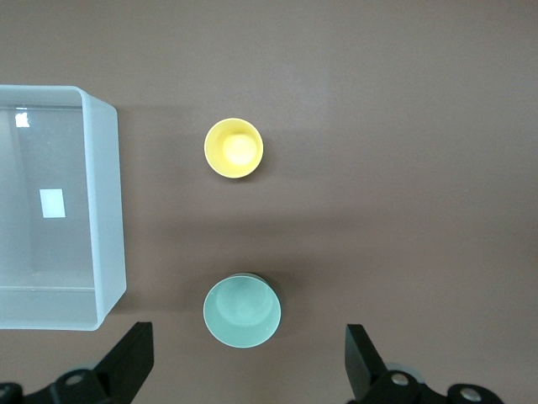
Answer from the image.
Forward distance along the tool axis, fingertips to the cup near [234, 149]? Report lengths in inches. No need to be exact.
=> 14 inches
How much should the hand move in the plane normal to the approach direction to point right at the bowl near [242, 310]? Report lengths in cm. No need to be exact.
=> Left: 4 centimeters / down: 15 centimeters
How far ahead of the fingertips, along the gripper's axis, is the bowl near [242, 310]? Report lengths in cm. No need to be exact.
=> 38 centimeters
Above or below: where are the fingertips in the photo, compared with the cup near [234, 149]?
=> Below
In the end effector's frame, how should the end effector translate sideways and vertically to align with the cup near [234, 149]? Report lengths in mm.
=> Left: 48 millimeters / up: 119 millimeters
